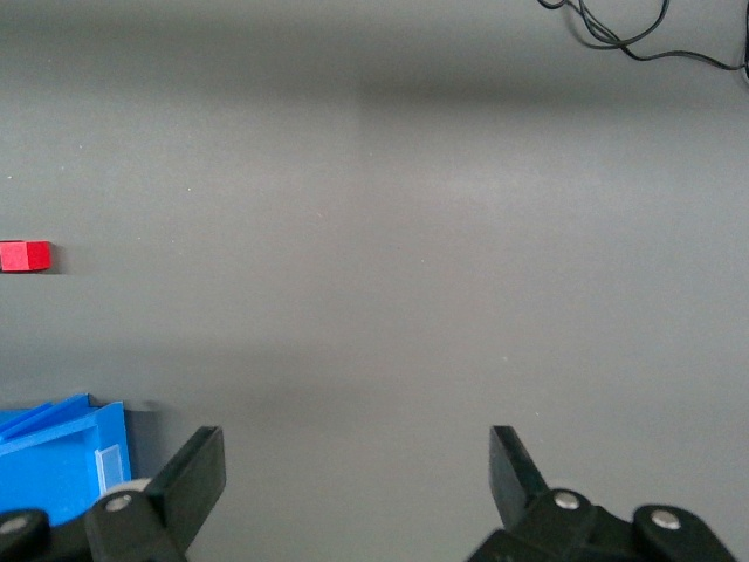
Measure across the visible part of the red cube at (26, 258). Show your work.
Real span ≈ 3.8 cm
Edge pixels: (26, 241), (26, 272)
Apparent span = 272 - 241 = 31 px
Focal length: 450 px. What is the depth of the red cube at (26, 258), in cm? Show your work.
Distance from the camera = focal length * real span / apparent span = 450 * 3.8 / 31 = 55.2 cm
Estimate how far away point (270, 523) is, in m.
0.624
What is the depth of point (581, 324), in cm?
57.6
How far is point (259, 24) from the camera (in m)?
0.547
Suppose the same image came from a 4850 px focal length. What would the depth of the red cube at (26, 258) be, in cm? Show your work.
Distance from the camera = focal length * real span / apparent span = 4850 * 3.8 / 31 = 594.5 cm
